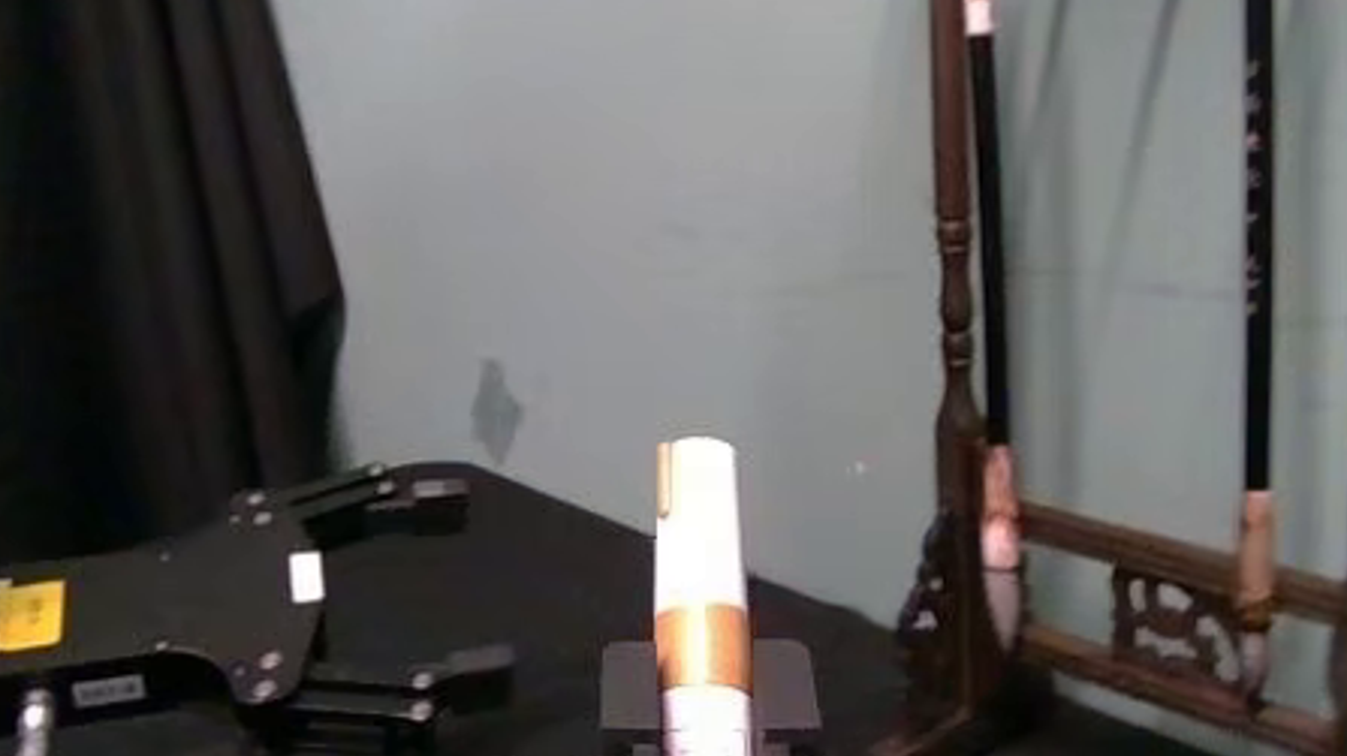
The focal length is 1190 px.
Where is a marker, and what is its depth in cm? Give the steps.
Position in the image: (700, 540)
Opposite edges: (662, 678), (749, 674)
Apparent size = √((749 − 662)² + (678 − 674)²) = 87 px
Actual size ≈ 1.1 cm
Depth = focal length × actual size / apparent size = 1190 × 1.1 / 87 = 15.0 cm
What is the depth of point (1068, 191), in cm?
44.4
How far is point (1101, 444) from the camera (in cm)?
45.2
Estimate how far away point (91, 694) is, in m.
0.33
